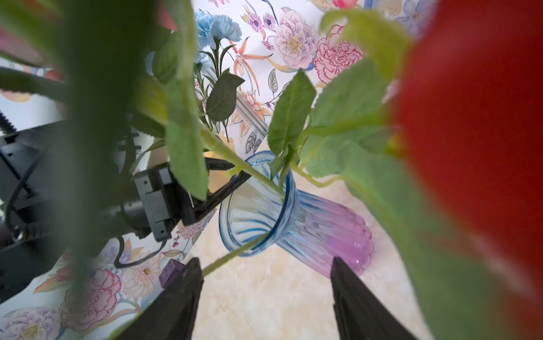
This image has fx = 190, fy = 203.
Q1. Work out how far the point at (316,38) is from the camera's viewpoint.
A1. about 0.381 meters

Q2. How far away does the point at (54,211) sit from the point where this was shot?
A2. about 0.166 meters

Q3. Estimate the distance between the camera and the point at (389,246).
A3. about 0.282 meters

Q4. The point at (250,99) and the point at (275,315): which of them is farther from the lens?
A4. the point at (250,99)

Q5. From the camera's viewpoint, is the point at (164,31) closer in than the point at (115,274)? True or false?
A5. true

